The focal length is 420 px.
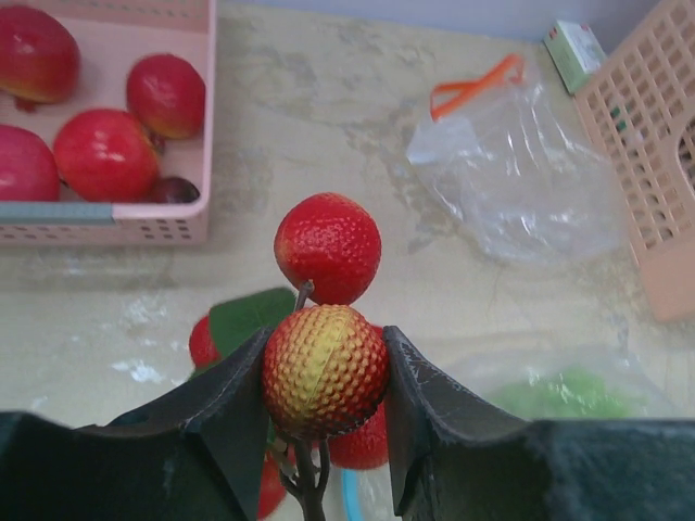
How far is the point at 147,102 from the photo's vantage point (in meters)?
0.364

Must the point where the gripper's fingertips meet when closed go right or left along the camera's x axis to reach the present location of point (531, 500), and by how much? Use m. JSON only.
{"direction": "right", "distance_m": 0.023}

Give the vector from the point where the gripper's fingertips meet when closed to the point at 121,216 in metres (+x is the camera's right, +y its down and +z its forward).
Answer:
(-0.156, -0.059, 0.148)

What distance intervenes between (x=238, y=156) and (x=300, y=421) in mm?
365

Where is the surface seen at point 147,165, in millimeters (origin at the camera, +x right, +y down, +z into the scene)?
(-168, -81, 343)

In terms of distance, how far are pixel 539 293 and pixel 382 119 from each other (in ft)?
0.853

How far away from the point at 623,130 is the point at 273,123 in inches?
16.27

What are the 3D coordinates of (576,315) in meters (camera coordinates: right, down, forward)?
(0.235, 0.054, 0.443)

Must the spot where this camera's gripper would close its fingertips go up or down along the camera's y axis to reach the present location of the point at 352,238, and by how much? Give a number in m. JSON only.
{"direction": "up", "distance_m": 0.035}

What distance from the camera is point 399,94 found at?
51.1 centimetres

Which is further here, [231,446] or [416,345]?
[416,345]

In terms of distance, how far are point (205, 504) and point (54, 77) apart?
43.8 cm

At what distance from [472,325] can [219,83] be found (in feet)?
1.221

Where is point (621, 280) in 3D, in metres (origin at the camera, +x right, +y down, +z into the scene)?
(0.304, 0.018, 0.474)

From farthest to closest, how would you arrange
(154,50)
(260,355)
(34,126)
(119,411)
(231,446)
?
1. (154,50)
2. (34,126)
3. (119,411)
4. (260,355)
5. (231,446)

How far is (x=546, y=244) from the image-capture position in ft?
1.275

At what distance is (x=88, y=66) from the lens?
0.431 metres

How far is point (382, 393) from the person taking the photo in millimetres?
121

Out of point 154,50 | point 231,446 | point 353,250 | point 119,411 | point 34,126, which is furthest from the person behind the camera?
point 154,50

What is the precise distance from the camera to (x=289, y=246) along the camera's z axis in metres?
0.166

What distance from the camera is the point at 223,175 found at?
0.417 metres

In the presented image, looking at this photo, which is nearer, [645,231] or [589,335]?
[589,335]

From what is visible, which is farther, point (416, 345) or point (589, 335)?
point (589, 335)

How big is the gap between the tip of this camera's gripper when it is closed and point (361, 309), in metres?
0.247

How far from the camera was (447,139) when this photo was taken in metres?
0.427

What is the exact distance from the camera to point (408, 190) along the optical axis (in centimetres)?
45.8

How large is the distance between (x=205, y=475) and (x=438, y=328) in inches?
13.84
